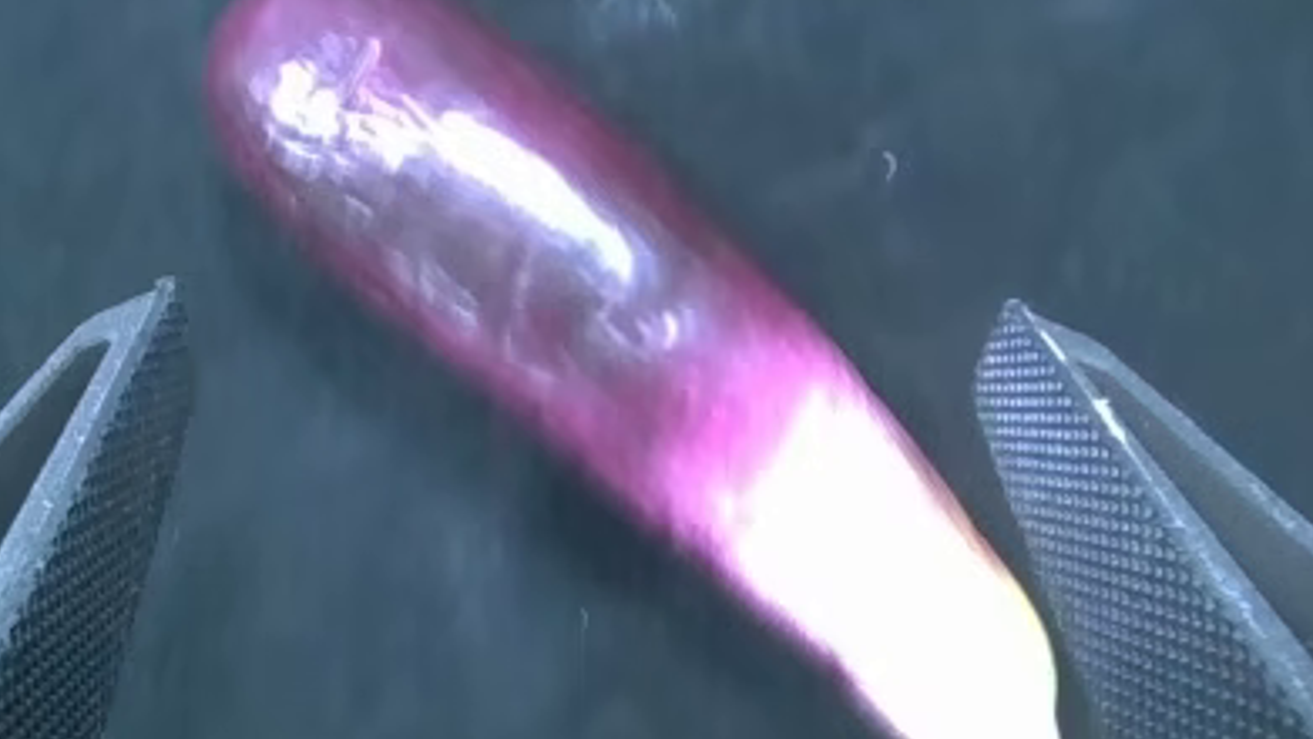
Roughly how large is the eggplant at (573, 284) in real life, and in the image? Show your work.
Real size ≈ 14.8 cm
Endpoints: (235, 0), (1053, 687)
Apparent size = √((1053 - 235)² + (687 - 0)²) = 1068 px
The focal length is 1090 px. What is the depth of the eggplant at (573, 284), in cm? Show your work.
Distance = focal length · real size / apparent size = 1090 · 14.8 / 1068 = 15.1 cm
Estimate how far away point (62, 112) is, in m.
0.197
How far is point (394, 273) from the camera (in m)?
0.150
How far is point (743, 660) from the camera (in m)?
0.172
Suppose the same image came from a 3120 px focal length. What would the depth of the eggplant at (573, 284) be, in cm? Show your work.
Distance = focal length · real size / apparent size = 3120 · 14.8 / 1068 = 43.2 cm
